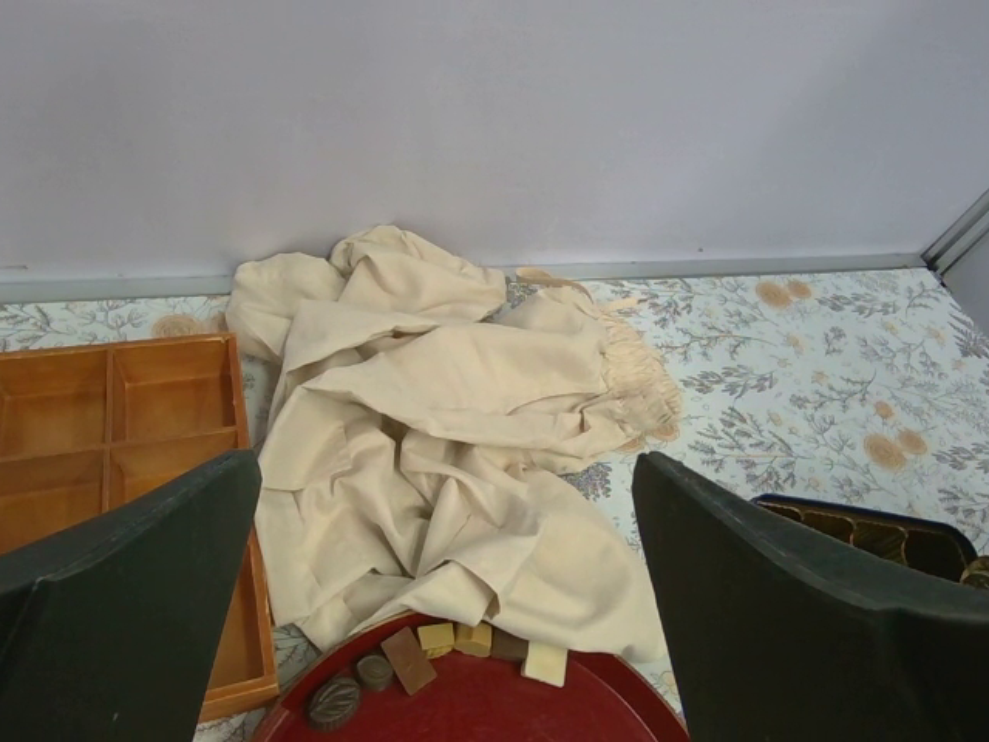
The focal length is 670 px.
(1) In the frame, is the red plate near [482, 704] to the right or to the left of the wooden tray near [45, 433]?
Solution: Right
(2) If the gripper moves 10 centimetres straight forward, do its fingertips overshoot the position level with the cloth near [441, 408]? Yes or no?
Solution: No
(3) Relative to the photo, should the red plate near [482, 704] be pushed down or up so it arrives at the wooden tray near [45, 433]?
Solution: Up
(4) Using the red plate near [482, 704] as the anchor, which vertical direction in the image is the cloth near [441, 408]? Answer up or down.
Solution: Up
(5) Is the wooden tray near [45, 433] on the right-hand or left-hand side of the cloth near [441, 408] in this picture?
Solution: Left
